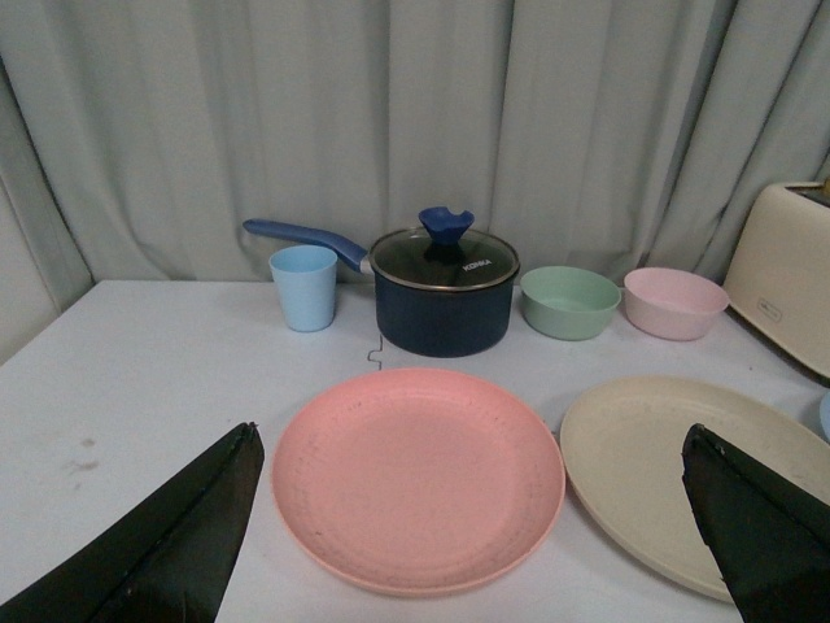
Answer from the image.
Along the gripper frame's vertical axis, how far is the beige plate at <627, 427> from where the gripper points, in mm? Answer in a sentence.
For the arm to point straight at the beige plate at <627, 427>, its up/down shift in the gripper frame is 251mm down.
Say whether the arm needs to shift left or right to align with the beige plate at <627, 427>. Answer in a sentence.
To grasp the beige plate at <627, 427>, the jaws have to slide right.
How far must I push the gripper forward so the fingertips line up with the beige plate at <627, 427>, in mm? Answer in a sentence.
Only counting the approach direction, the beige plate at <627, 427> is forward of the fingertip plane by 280mm.
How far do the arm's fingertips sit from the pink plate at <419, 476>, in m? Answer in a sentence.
The Euclidean distance from the gripper fingertips to the pink plate at <419, 476> is 0.34m.
